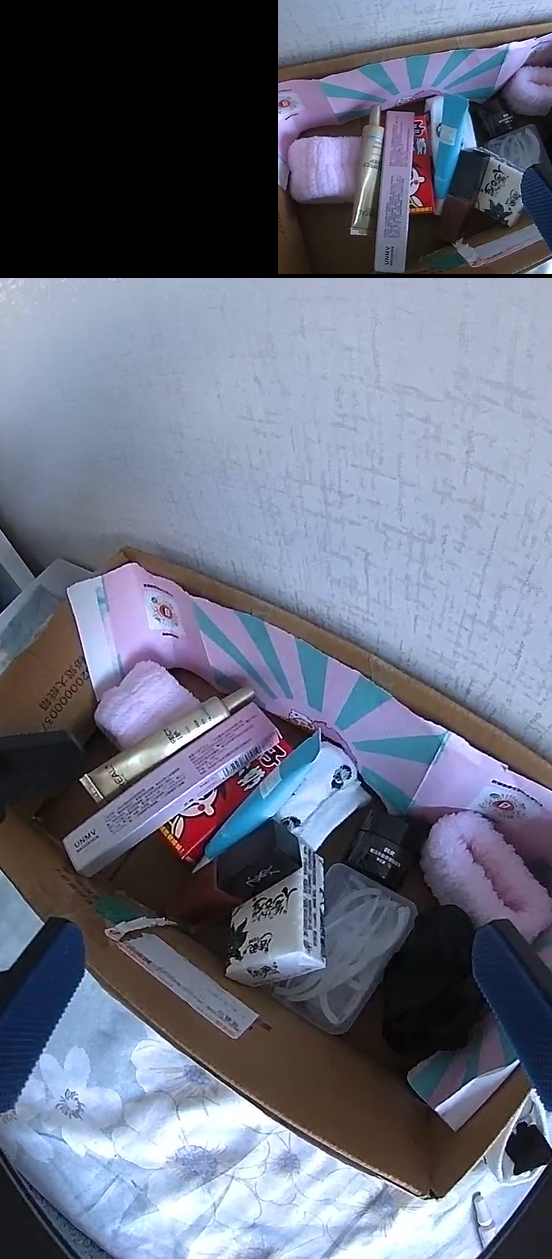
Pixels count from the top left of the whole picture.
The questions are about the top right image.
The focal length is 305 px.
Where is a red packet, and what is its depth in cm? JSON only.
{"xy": [422, 171], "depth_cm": 24.6}
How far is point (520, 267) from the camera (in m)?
0.162
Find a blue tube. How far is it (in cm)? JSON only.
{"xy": [449, 142], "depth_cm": 24.4}
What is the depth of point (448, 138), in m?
0.245
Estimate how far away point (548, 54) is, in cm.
27.0
